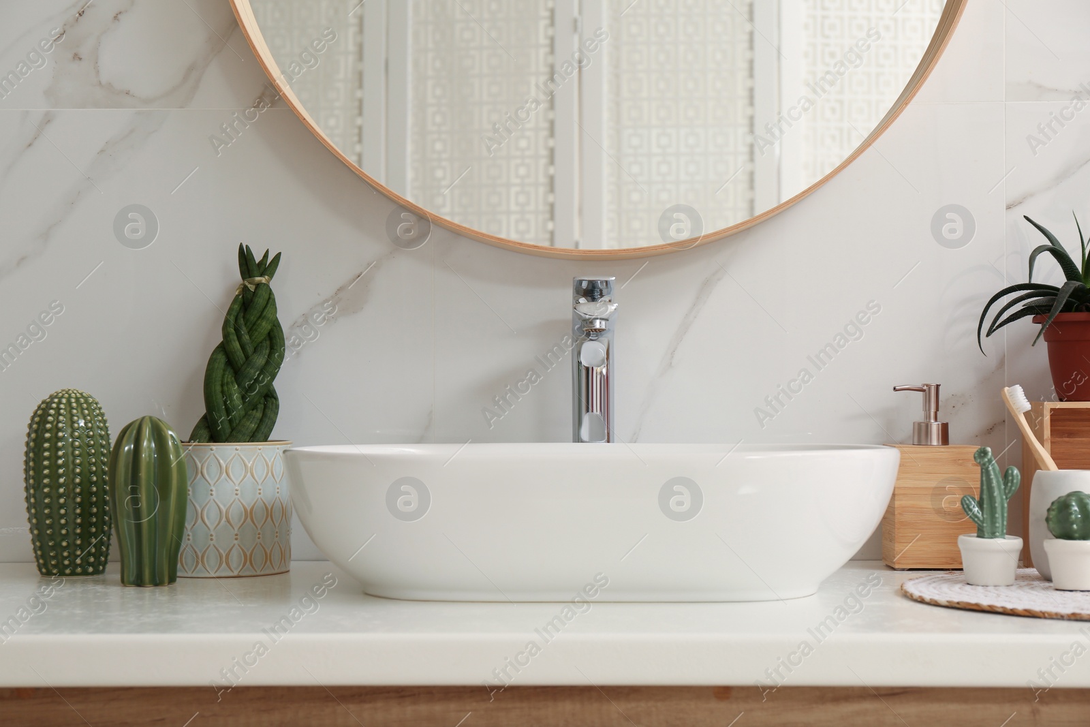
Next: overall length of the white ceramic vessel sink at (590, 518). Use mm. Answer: about 460 mm
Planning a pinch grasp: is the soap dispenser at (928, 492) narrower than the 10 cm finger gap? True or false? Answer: true
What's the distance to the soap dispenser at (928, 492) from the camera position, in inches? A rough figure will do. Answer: about 44 in
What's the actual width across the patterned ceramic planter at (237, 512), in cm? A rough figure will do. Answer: about 10 cm
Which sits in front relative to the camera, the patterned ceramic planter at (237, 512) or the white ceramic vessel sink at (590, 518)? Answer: the white ceramic vessel sink
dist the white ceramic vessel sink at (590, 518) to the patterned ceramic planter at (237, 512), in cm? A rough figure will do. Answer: about 38 cm
